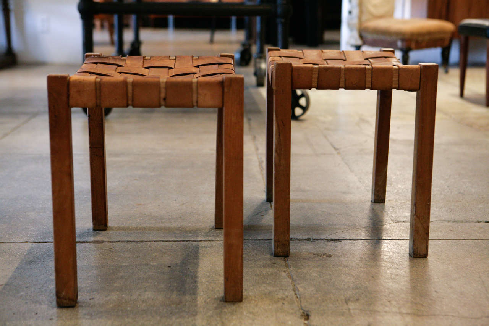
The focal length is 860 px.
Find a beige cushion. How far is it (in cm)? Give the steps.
Location: (407, 33)
Edges: (360, 33), (452, 33)
Size in pixels = 452 - 360 = 92 px
Physical size ~ 49.7 cm
Depth = focal length * physical size / size in pixels = 860 * 49.7 / 92 = 464.6 cm
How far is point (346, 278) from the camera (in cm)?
185.7
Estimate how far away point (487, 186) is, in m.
2.487
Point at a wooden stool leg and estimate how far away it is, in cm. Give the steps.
Location: (63, 188)
Edges: (57, 75), (67, 305)
Size in pixels = sqrt((67 - 57)**2 + (305 - 75)**2) = 230 px
Physical size ~ 45.2 cm
Depth = focal length * physical size / size in pixels = 860 * 45.2 / 230 = 169.0 cm
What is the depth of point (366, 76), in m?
1.844
